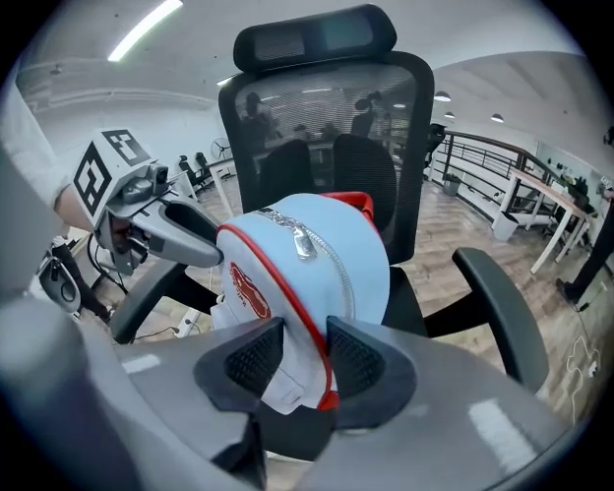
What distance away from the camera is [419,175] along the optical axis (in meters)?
0.21

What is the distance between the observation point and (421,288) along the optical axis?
2.062ft

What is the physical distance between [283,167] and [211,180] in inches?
139.74

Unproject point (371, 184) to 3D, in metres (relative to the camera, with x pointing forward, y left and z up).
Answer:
(0.233, -0.111, 0.105)

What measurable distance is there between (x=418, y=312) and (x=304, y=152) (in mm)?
378

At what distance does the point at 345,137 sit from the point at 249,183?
0.20 meters

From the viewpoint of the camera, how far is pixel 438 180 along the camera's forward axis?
152.4 centimetres

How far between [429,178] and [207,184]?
4.04m

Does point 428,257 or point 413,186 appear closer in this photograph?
point 413,186

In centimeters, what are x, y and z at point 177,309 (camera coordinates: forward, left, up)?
(80.2, 92.0, -45.5)

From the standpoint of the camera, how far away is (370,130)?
0.19m

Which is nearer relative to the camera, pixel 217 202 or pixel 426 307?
pixel 426 307

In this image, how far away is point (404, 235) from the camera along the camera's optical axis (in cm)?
28.3

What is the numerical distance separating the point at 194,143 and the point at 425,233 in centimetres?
411.4

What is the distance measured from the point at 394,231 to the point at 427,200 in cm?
150.1

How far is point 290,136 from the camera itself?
0.22 m

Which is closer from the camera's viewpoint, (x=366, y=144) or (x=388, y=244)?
(x=366, y=144)

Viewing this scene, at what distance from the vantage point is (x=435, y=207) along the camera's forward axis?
113.9 cm

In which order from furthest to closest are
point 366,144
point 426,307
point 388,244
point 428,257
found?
1. point 428,257
2. point 426,307
3. point 388,244
4. point 366,144

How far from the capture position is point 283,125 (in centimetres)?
21.5

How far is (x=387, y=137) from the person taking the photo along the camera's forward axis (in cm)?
18.4

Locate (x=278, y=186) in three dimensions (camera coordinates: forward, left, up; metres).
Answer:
(0.274, 0.054, 0.115)

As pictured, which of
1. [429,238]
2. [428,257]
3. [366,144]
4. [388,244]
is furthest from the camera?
[429,238]
